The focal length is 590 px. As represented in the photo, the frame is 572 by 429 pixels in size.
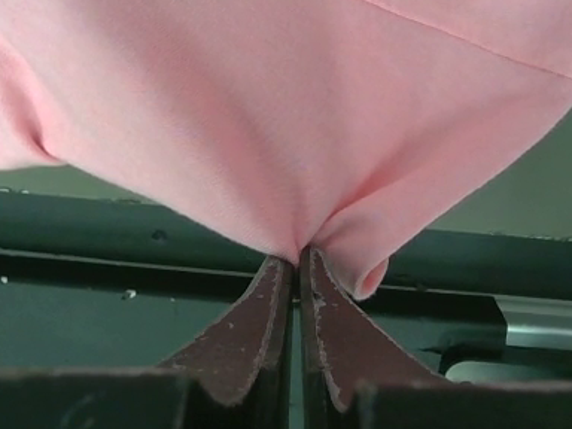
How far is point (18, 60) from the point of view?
6.40 inches

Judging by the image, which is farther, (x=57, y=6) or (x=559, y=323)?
(x=559, y=323)

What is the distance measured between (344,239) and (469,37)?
6.6 cm

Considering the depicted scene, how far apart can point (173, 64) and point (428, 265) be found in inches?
5.20

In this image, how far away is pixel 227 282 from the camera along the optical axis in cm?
24.3

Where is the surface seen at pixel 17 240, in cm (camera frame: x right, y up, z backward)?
(-10.9, -1.0, -24.3)

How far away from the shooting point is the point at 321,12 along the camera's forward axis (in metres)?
0.158

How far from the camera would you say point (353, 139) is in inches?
6.32

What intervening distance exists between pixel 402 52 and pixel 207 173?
64mm

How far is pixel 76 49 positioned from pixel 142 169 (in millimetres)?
36

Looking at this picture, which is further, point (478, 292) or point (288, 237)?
point (478, 292)

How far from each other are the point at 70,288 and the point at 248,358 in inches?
7.21

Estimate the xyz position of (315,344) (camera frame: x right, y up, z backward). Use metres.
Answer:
(0.004, -0.019, -0.087)

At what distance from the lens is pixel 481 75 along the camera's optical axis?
0.161 meters

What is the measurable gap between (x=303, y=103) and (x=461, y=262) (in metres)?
0.109

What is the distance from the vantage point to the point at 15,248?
0.813 ft

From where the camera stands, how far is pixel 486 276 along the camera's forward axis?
0.235m

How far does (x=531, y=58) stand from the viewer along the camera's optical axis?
15.9 centimetres

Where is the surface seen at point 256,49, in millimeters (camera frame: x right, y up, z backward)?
(-8, 45, -159)

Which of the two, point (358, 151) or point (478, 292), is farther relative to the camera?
point (478, 292)

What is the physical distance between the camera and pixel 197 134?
6.22 inches
